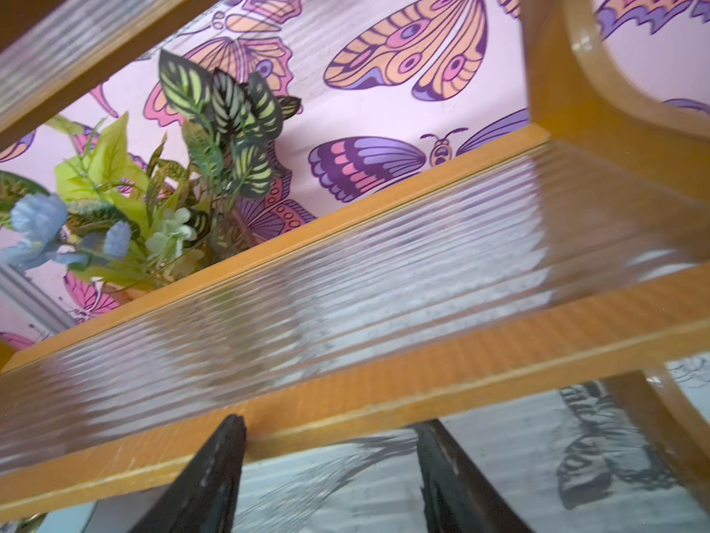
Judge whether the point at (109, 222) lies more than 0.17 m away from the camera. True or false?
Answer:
true
